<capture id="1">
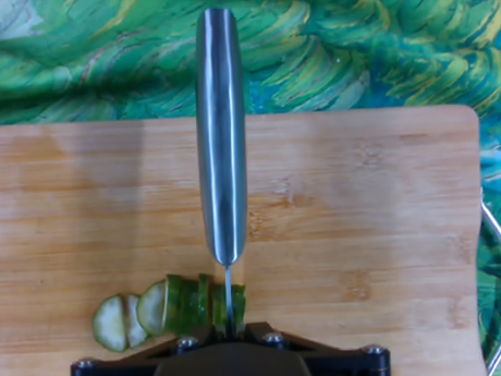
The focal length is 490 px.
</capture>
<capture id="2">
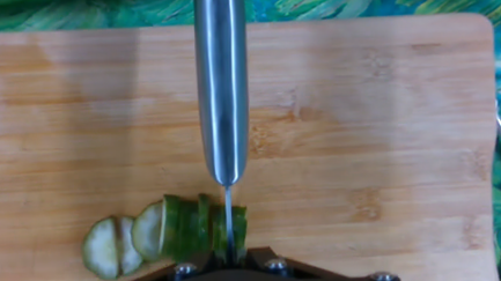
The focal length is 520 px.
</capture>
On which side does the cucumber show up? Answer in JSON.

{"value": "left"}

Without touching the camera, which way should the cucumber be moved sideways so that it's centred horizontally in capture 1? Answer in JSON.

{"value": "right"}

